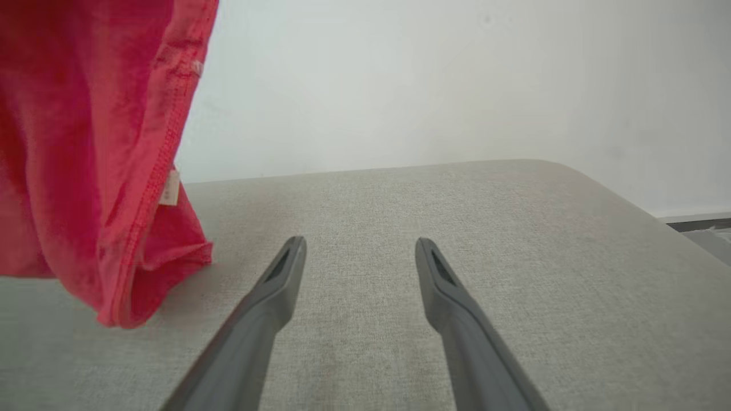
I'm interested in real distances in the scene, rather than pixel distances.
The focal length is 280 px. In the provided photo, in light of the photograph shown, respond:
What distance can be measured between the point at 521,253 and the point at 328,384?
0.607ft

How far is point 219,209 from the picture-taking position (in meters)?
0.326

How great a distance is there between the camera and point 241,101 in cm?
55.5

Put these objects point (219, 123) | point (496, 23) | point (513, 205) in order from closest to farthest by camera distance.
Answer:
1. point (513, 205)
2. point (496, 23)
3. point (219, 123)

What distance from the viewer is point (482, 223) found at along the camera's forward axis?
0.278 m

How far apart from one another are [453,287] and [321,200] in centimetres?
26.2

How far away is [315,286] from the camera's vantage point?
213 mm

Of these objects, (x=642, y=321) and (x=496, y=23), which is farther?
(x=496, y=23)

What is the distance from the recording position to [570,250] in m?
0.242

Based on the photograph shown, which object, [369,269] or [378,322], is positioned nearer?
[378,322]

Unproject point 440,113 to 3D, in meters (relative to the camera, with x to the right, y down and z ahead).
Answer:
(0.160, -0.192, 0.583)

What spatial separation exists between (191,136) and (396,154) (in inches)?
17.22

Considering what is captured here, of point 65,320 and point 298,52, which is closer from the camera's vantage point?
point 65,320

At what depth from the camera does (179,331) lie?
0.187 m

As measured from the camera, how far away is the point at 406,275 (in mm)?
220

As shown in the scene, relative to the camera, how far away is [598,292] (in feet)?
0.667

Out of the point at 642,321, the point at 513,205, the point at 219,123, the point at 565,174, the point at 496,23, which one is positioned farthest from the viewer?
the point at 219,123

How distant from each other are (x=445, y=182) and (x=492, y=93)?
0.326 metres

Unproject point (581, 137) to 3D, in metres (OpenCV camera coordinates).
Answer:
(0.496, -0.156, 0.623)

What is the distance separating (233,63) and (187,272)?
44.7cm

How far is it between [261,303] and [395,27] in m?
0.557

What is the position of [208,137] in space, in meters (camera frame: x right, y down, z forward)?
(-0.330, -0.145, 0.590)

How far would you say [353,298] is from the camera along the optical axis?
20.3 cm
